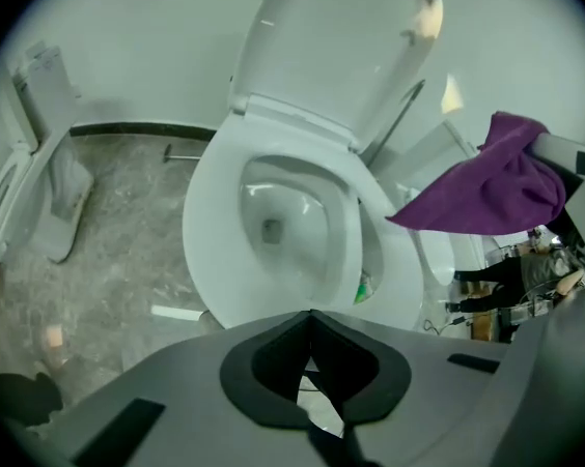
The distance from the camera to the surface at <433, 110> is 49.3 cm.
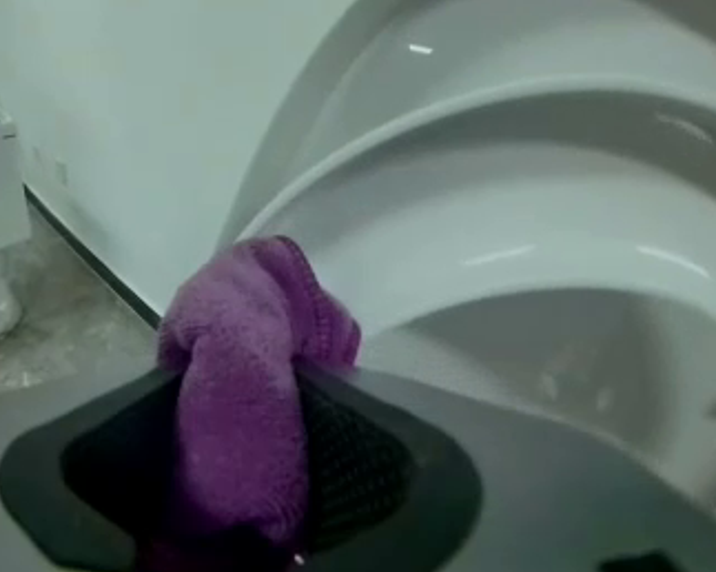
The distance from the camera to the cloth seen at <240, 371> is 9.7 cm.
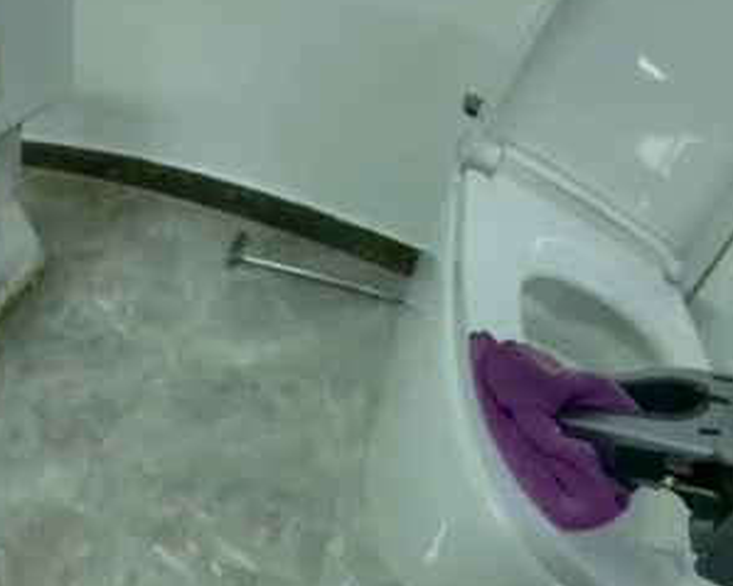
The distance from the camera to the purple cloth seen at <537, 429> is 18.7 cm.
